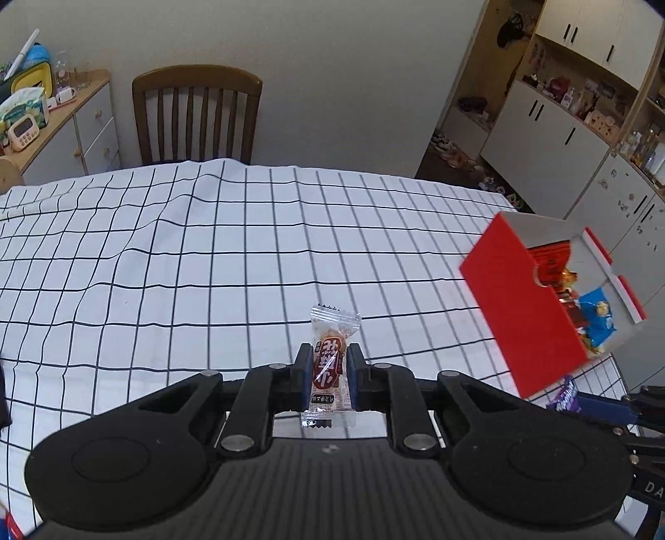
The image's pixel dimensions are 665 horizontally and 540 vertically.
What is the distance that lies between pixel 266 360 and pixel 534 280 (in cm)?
28.4

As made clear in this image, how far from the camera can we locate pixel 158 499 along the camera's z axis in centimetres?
3.8

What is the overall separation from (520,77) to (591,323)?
2398 millimetres

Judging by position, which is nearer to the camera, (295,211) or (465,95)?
(295,211)

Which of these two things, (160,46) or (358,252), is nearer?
(358,252)

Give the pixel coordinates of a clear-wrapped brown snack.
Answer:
[328,366]

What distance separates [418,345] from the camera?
311 millimetres

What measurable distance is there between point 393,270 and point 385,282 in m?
0.02

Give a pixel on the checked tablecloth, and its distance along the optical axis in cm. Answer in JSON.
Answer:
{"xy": [208, 258], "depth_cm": 32.6}

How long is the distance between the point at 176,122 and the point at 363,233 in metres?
0.86

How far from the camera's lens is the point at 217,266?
32.2cm

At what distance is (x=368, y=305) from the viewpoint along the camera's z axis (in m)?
0.33

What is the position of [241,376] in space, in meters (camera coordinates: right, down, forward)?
(-0.076, 0.086, 0.253)

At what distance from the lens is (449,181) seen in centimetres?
218.3

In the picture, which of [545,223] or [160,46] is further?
[160,46]

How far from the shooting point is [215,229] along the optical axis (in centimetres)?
35.5

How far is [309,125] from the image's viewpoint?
1.05 metres

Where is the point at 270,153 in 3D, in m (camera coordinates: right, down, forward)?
(-0.222, -0.468, 1.104)

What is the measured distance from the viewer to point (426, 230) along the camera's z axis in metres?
0.44
